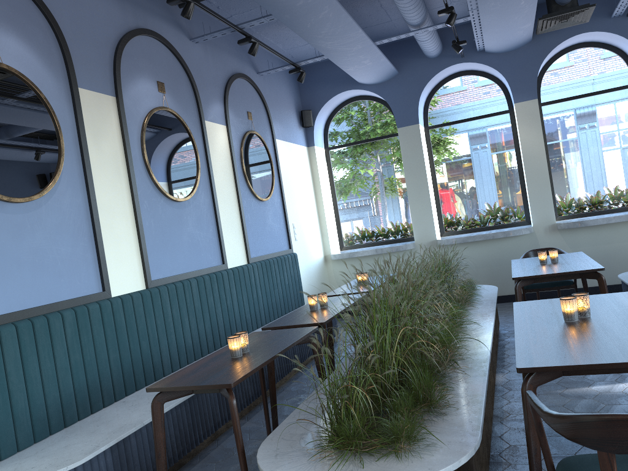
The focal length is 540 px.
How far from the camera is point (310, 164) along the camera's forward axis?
27.5ft

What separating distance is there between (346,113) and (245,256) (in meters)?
3.71

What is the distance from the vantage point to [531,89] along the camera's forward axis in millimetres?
7285

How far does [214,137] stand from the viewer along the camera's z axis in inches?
224

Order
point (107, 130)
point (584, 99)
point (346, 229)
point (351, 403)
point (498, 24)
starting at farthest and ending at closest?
point (346, 229)
point (584, 99)
point (498, 24)
point (107, 130)
point (351, 403)

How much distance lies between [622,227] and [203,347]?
554 centimetres

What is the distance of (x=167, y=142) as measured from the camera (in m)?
4.84

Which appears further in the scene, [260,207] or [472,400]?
[260,207]

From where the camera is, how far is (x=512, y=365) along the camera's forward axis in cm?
465

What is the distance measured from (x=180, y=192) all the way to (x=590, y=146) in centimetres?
574

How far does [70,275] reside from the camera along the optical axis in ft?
11.8

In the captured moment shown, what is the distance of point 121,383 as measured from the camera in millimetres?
3785

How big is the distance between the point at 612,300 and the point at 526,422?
1.32 metres

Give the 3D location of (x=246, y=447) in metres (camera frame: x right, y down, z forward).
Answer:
(-0.47, 1.46, 3.74)

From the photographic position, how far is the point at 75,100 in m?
3.83

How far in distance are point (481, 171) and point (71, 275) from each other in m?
6.15

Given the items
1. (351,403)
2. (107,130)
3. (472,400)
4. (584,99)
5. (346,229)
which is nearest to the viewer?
(351,403)

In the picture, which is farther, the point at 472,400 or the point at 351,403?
the point at 472,400

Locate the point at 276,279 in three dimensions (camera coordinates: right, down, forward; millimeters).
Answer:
(-440, 520, 6444)

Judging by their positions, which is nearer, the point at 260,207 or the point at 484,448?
the point at 484,448

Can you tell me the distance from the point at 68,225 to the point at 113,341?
0.85m

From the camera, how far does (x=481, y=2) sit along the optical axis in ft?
18.1

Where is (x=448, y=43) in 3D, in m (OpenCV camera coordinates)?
(1.88, -2.68, 7.61)
